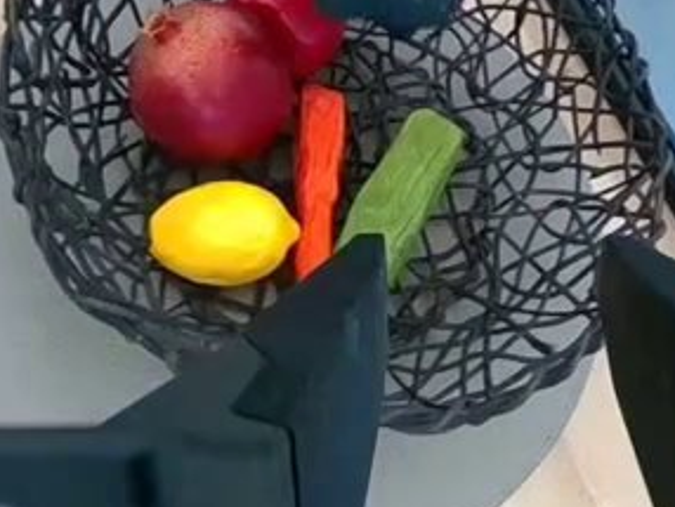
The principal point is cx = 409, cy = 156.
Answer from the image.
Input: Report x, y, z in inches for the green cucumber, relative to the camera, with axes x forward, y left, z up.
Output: (15.6, 0.2, -0.9)
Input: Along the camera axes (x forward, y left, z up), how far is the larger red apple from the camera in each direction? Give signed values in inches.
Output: (14.3, 3.7, 1.3)
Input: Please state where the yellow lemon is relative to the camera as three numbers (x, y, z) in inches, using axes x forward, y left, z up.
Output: (13.9, 3.4, -1.5)
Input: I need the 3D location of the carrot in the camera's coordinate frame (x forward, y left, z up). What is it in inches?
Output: (15.7, 1.8, -0.5)
